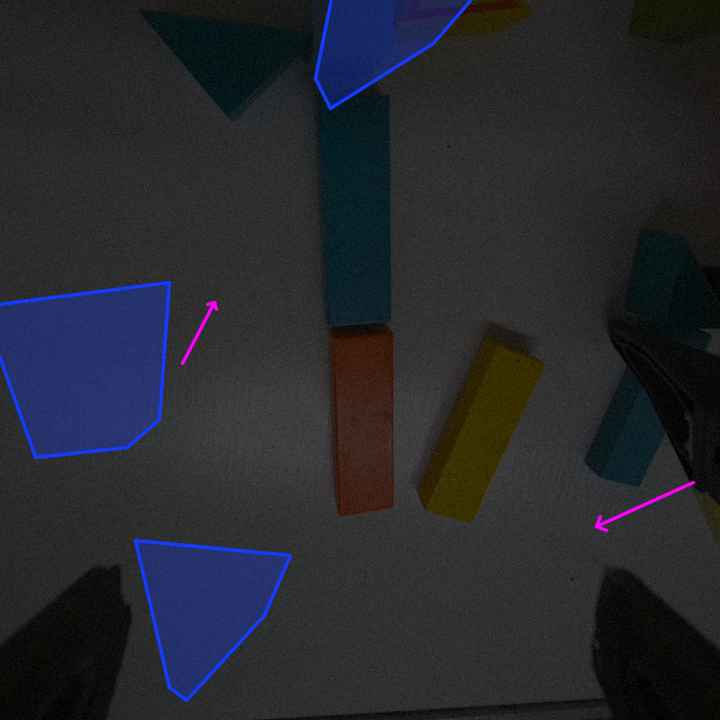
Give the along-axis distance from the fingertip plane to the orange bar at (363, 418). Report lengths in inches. Roughly 4.9 in
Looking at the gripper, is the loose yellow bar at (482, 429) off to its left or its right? Right
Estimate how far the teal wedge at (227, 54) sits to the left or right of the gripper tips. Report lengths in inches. 1.8 in left
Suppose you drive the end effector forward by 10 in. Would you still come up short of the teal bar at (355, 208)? No
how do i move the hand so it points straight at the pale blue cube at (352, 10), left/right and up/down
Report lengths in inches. 0.1 in left and 4.0 in up
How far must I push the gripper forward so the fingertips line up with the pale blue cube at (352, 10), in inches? Roughly 5.4 in
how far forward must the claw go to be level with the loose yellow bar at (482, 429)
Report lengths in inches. Roughly 5.3 in
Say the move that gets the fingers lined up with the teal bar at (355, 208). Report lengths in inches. 0.1 in left and 1.4 in up
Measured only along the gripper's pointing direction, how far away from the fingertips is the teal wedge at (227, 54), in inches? Roughly 5.0 in
